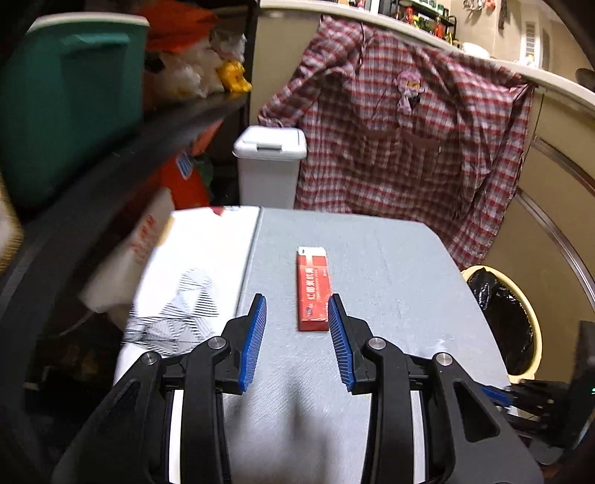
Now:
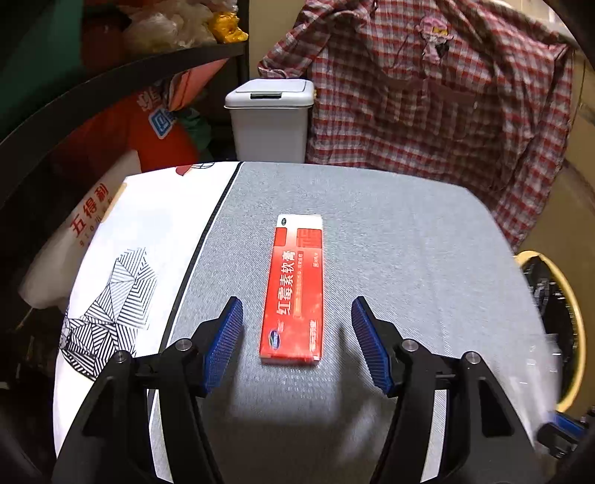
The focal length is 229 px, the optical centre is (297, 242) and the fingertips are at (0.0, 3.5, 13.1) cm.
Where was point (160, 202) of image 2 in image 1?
[208, 235]
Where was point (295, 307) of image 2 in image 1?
[316, 299]
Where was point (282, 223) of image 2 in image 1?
[302, 252]
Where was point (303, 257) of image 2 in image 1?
[317, 271]
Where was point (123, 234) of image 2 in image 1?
[182, 256]
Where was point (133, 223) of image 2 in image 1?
[188, 249]
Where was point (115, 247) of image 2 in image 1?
[177, 265]
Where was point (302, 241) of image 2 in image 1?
[316, 262]
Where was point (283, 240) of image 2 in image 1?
[304, 262]
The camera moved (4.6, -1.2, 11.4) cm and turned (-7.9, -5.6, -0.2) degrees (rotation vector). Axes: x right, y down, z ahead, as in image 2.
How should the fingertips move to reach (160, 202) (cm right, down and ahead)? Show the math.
In image 1: (208, 235)
Lens distortion: too large to triangulate
Estimated depth ≈ 20.5 cm
Right of the camera ≈ -14.2 cm
Down from the camera ≈ -4.1 cm
From the fingertips = (right, down, depth) - fingertips = (-14.2, -4.1, 20.5) - (0.0, 3.5, 13.1) = (-14.2, -7.6, 7.4) cm
Between the fingers? no
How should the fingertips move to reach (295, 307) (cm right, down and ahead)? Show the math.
In image 1: (316, 299)
Lens distortion: small
Without the rotation = (316, 299) rotated by (7.9, 5.6, 0.2) degrees = (338, 267)
Disparity in x = 338 - 295 = 43 px
Pixels from centre = 338 - 297 = 41 px
Depth = (focal length · move right - pixels from centre · move ahead) / disparity = (229 · 4.6 - 41 · 11.4) / 43 = (1053.4 - 467.4) / 43 = 586 / 43 = 13.6 cm
Right of the camera ≈ -0.2 cm
Down from the camera ≈ 4.0 cm
From the fingertips = (right, down, depth) - fingertips = (-0.2, 4.0, 13.6) - (0.0, 3.5, 13.1) = (-0.2, 0.5, 0.5) cm
Between the fingers? yes
